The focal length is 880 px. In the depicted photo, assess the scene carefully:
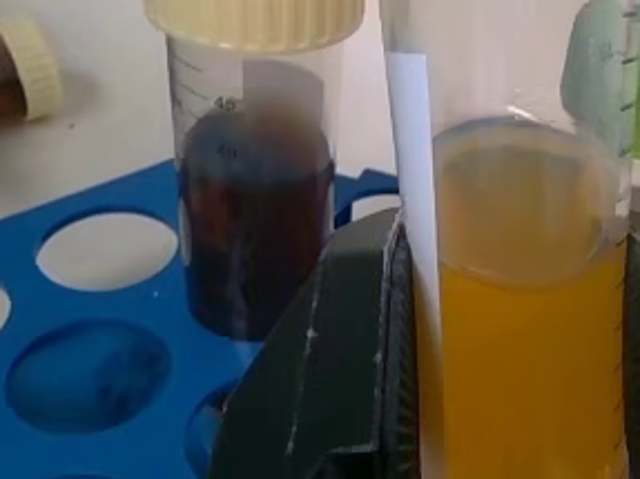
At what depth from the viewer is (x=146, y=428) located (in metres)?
0.163

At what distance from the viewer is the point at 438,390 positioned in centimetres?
9.1

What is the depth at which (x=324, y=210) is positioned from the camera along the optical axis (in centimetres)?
17.0

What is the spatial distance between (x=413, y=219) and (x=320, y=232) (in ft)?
0.264

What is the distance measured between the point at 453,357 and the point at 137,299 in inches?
4.37

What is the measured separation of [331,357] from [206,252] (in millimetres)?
98

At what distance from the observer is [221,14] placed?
136 millimetres

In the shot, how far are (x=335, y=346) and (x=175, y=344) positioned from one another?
0.109m

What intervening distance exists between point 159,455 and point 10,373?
1.43 inches

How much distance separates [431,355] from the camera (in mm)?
91

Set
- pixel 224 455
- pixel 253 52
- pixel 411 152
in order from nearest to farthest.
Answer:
pixel 224 455 → pixel 411 152 → pixel 253 52

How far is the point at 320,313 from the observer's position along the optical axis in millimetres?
80

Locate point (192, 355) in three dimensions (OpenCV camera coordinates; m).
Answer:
(-0.024, 0.022, 0.177)

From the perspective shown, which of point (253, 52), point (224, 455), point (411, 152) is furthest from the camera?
point (253, 52)

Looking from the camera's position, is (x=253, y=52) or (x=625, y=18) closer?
(x=625, y=18)

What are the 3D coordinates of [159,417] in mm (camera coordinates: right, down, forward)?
(-28, 32, 166)

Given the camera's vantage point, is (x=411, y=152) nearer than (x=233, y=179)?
Yes

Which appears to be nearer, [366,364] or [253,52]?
[366,364]

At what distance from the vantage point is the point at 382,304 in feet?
0.265

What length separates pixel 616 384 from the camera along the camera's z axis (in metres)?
0.091

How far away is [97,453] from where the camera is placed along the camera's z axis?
0.160m

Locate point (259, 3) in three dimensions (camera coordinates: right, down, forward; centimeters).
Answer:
(-0.9, -3.5, 13.3)
